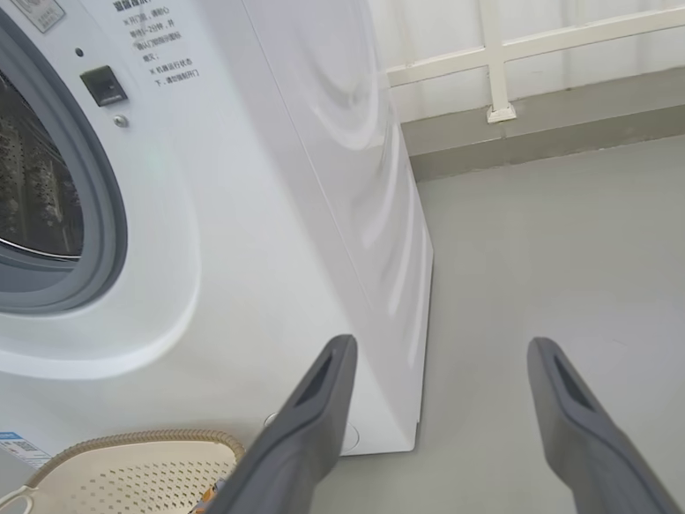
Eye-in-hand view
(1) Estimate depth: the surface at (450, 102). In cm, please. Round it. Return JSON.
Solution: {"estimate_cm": 122}
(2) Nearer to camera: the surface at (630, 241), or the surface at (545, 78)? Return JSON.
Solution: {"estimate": "surface at (630, 241)"}
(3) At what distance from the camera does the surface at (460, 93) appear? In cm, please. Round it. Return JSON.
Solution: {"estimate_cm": 120}
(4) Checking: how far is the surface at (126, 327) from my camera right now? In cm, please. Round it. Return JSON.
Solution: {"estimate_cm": 46}
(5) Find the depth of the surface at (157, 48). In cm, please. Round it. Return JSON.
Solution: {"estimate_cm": 28}
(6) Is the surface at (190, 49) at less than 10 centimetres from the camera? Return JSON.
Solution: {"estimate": false}
